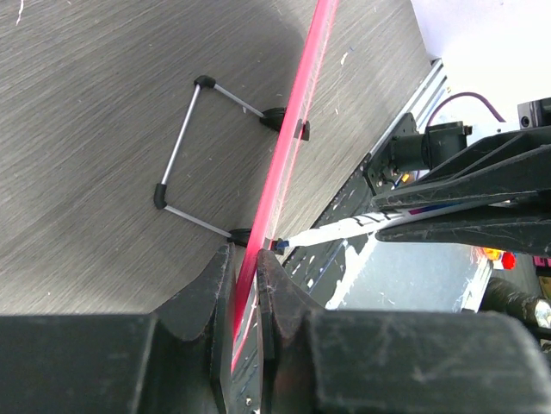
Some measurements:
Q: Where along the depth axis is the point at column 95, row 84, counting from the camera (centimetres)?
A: Looks like 33.0 cm.
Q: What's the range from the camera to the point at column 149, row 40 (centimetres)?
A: It's 36.8 cm away.
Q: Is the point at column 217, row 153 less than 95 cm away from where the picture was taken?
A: yep
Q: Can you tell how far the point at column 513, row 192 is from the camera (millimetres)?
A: I'd estimate 164 mm.
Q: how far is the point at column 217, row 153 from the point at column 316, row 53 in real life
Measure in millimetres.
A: My estimate is 267 mm.
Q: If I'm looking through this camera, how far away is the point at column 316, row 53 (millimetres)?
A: It's about 172 mm away.
